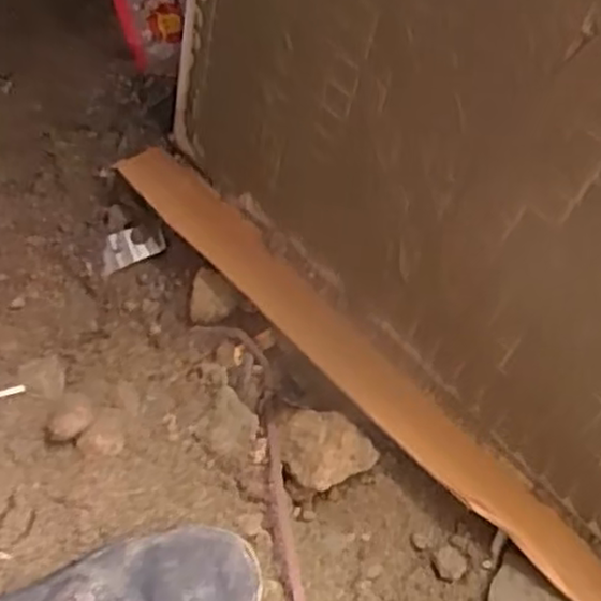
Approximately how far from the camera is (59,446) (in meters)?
0.61

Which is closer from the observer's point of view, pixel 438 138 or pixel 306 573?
pixel 438 138

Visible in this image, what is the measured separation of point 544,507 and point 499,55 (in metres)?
0.36

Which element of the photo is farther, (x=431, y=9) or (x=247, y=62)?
(x=247, y=62)

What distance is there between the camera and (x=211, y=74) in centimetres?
63.9

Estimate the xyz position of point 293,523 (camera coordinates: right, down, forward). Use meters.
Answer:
(-0.003, 0.170, 0.639)

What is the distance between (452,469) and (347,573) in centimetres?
11.2

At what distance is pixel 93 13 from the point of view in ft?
2.69

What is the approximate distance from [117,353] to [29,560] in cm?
18.6

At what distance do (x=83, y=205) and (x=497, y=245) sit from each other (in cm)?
40.9

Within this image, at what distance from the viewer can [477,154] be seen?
492 millimetres

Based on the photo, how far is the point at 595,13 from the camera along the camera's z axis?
38.1cm

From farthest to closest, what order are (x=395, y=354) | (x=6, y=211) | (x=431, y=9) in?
(x=6, y=211) → (x=395, y=354) → (x=431, y=9)

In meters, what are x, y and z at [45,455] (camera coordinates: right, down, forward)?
(-0.183, 0.109, 0.604)

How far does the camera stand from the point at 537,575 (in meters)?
0.60

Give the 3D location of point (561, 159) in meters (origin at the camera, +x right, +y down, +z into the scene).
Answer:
(0.154, -0.083, 0.444)

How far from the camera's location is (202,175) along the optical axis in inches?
28.82

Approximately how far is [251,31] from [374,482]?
369 millimetres

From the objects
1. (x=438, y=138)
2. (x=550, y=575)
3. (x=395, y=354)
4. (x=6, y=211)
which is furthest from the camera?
(x=6, y=211)

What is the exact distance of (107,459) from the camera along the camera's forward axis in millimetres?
610

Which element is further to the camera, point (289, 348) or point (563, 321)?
point (289, 348)

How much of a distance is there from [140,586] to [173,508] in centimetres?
7.0

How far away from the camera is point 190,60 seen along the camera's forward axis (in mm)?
653
